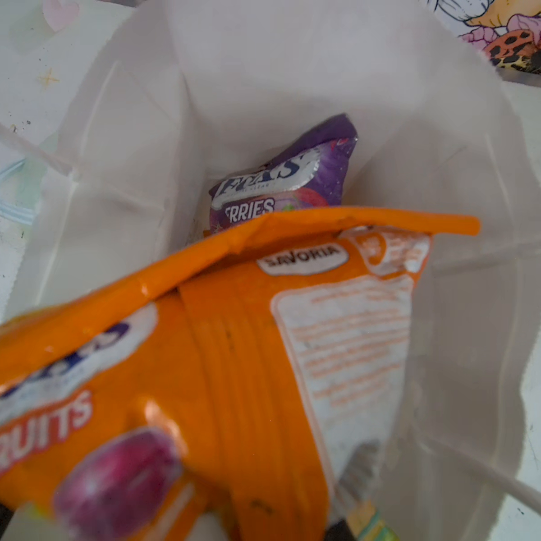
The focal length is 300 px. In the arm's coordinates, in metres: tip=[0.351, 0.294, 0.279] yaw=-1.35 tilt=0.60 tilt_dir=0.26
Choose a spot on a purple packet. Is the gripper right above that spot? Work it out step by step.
Purple packet: pixel (307, 158)
Spot straight below the gripper: (265, 363)
Offset right in the picture ~ 0.028 m
Offset up in the picture ~ 0.128 m
Picture right, in the arm's axes = (cos(yaw), sin(yaw)) = (cos(-1.35), sin(-1.35)) = (0.219, -0.976)
Picture up, in the arm's axes = (-sin(yaw), cos(yaw)) = (0.976, 0.219)
Move = offset right * picture right + offset up * picture up = 0.028 * (0.219, -0.976) + 0.128 * (0.976, 0.219) = (0.131, 0.001) m
New position = tip + move = (0.351, 0.294) + (0.131, 0.001) = (0.482, 0.295) m
Distance to move = sqrt(0.131**2 + 0.001**2) = 0.131 m
Lined up (within 0.02 m)? 0.131 >= 0.02, so no
